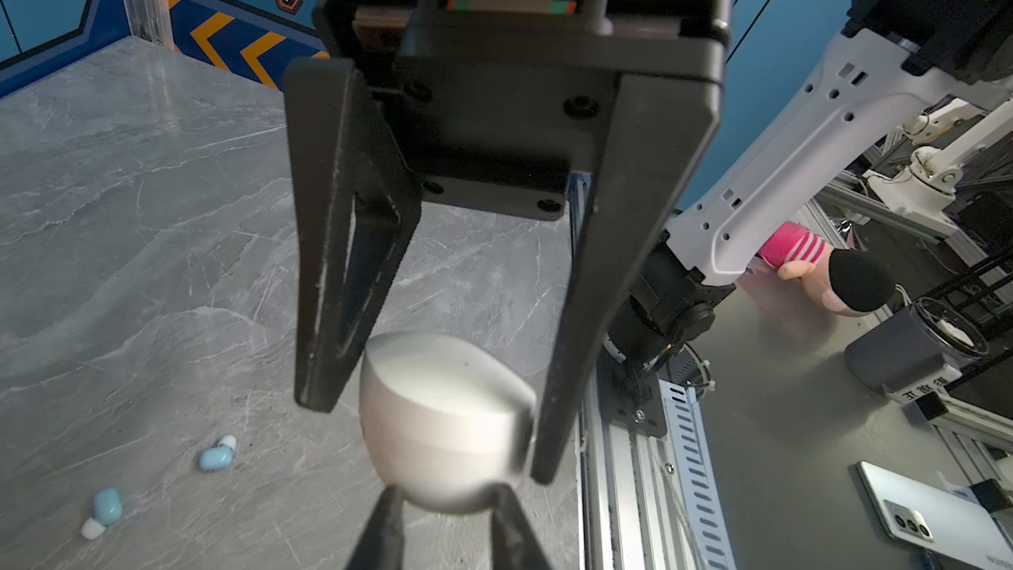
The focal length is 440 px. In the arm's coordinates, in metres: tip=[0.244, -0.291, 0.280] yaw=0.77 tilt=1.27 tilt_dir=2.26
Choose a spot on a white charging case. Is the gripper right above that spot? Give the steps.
White charging case: pixel (447, 417)
Where the gripper would land: (443, 512)
Error right in the picture: about -0.003 m
Error up in the picture: about 0.011 m
Picture right, in the arm's axes = (cos(yaw), sin(yaw)) = (cos(0.77), sin(0.77)) = (0.718, 0.696)
Picture up, in the arm's axes = (-sin(yaw), cos(yaw)) = (-0.696, 0.718)
Move = error right * picture right + error up * picture up = -0.003 * (0.718, 0.696) + 0.011 * (-0.696, 0.718) = (-0.010, 0.006) m
New position = tip + move = (0.244, -0.291) + (-0.010, 0.006) = (0.234, -0.285) m
Length of the move = sqrt((-0.010)^2 + 0.006^2) = 0.012 m
Lined up (within 0.02 m)? 0.012 < 0.02, so yes
